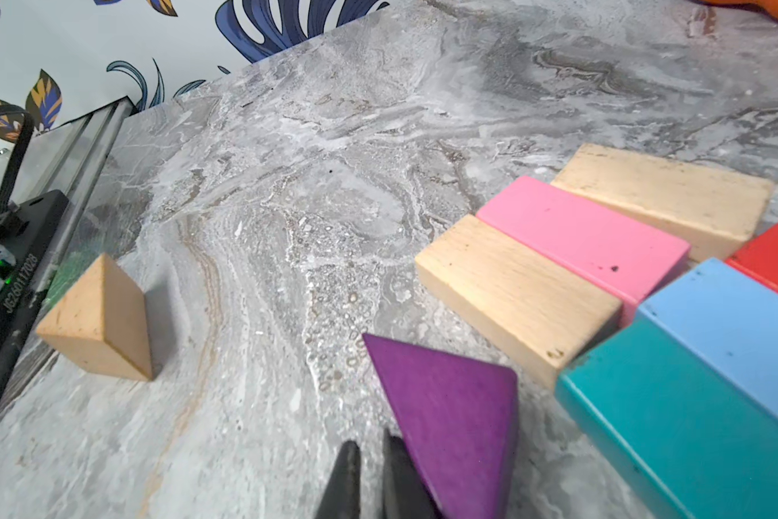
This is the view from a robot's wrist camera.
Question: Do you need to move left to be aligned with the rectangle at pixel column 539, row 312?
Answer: no

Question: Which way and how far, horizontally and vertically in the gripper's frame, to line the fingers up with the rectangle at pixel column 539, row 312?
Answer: right: 4.7 cm, up: 2.1 cm

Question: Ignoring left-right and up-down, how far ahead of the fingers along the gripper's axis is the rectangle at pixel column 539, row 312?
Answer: 2.9 cm

